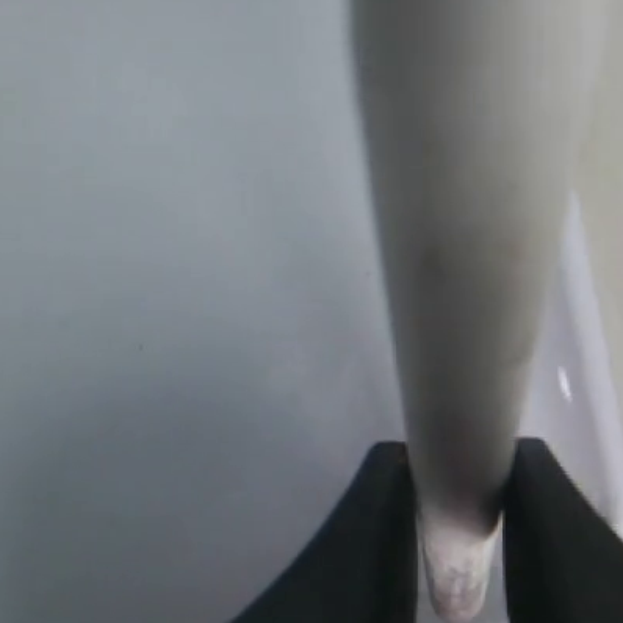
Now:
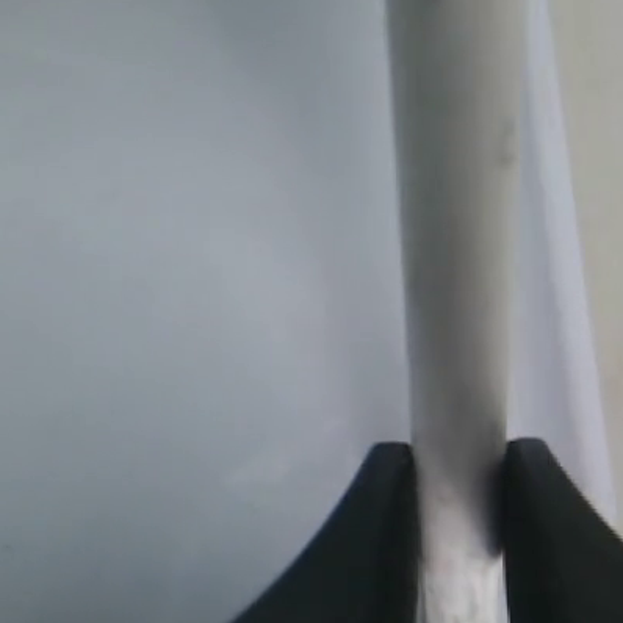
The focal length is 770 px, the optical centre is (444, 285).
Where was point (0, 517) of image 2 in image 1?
[50, 291]
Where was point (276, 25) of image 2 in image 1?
out of view
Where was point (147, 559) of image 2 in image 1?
[180, 321]
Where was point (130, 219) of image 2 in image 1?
[119, 22]
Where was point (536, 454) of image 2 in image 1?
on the gripper
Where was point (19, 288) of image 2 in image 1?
[33, 91]
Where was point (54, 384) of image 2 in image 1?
[77, 175]
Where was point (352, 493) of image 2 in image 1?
on the gripper
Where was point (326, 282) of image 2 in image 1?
[302, 70]
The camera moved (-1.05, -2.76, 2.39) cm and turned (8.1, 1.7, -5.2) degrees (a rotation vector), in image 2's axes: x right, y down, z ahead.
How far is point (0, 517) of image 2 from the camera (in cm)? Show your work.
Same point in image 1: (50, 291)
Lens distortion: small
Without the rotation = (50, 291) rotated by (-8.1, -1.7, 5.2) degrees = (14, 364)
Disparity in y = 364 - 517 = -153 px
Pixels from centre = 364 - 285 = 79 px
Depth = (focal length * move down - pixels from centre * move ahead) / disparity = (770 * (-2.76) - 79 * 2.39) / (-153) = (-2125.2 - 188.81) / (-153) = -2314.01 / (-153) = 15.1 cm
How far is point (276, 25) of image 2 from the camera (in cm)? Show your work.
Same point in image 1: out of view, so can't triangulate
Depth by eye ≈ 16.2 cm
